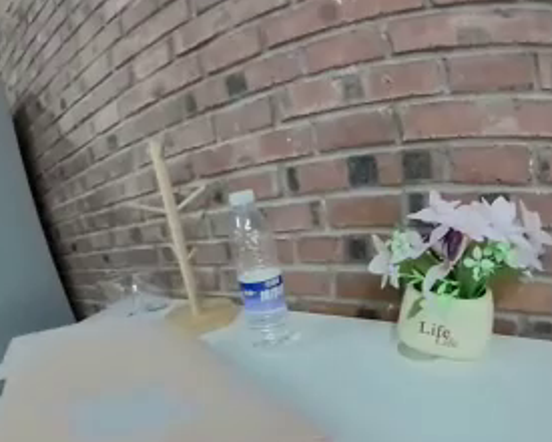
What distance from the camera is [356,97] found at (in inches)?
17.42

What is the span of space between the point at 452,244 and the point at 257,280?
237 mm

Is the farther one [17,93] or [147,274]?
[17,93]

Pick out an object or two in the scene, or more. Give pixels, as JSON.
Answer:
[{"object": "folder", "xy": [119, 416]}]

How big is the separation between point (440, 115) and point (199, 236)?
474 millimetres

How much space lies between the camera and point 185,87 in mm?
566

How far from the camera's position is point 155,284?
2.395 feet

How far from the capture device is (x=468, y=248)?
1.008 ft

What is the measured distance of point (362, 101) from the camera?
441 mm

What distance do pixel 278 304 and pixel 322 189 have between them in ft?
0.651

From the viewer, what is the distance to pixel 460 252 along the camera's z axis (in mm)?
307

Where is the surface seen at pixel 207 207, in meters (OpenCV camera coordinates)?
(-0.134, -0.029, 0.602)

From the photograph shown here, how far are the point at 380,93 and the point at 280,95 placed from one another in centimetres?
15.2

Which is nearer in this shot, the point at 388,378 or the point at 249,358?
the point at 388,378

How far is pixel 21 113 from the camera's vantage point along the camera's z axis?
2.873ft

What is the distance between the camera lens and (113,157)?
69.7 centimetres

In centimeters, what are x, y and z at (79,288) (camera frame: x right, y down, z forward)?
(-71.4, 21.5, 94.4)
